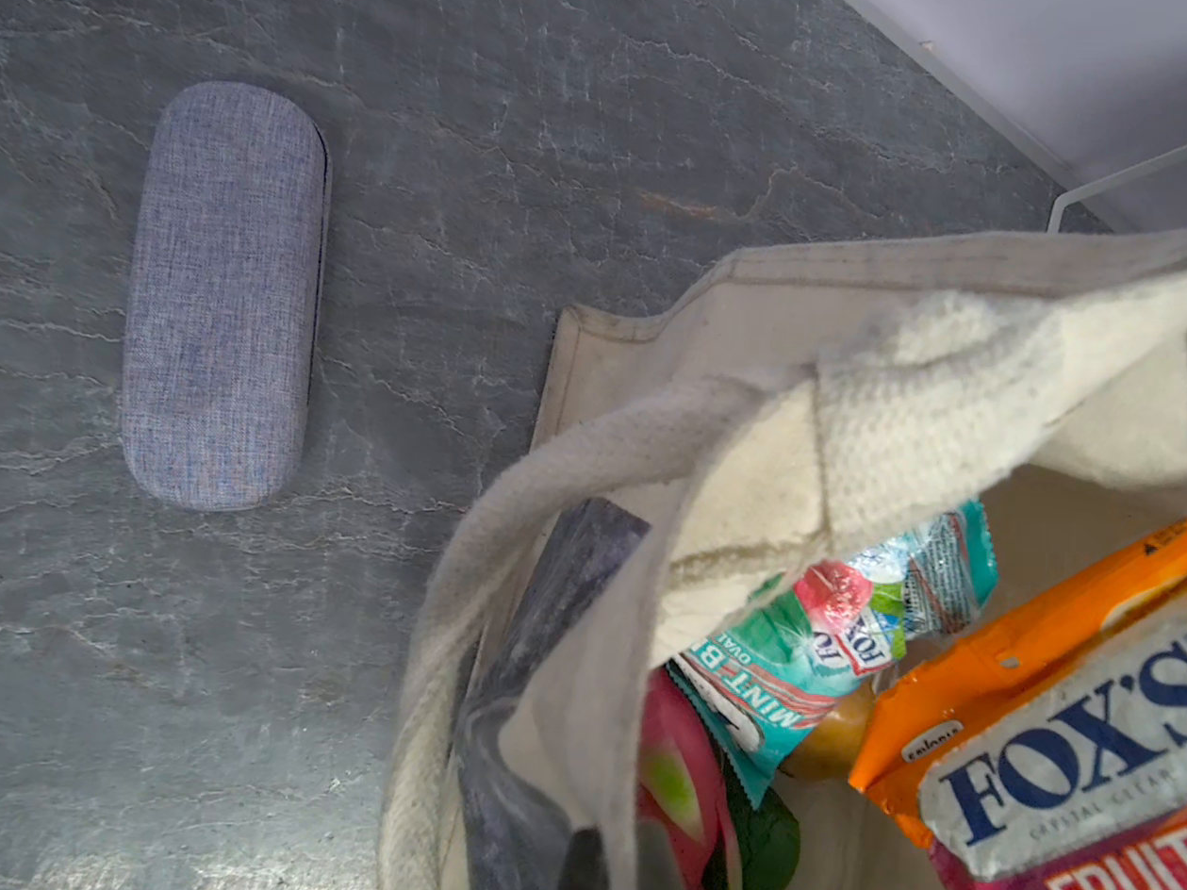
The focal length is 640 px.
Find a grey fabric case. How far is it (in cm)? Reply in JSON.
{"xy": [219, 338], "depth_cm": 24.3}
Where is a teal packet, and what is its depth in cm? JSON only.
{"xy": [772, 672], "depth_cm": 23.1}
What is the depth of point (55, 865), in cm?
24.6
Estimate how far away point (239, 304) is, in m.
0.245
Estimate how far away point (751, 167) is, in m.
0.396
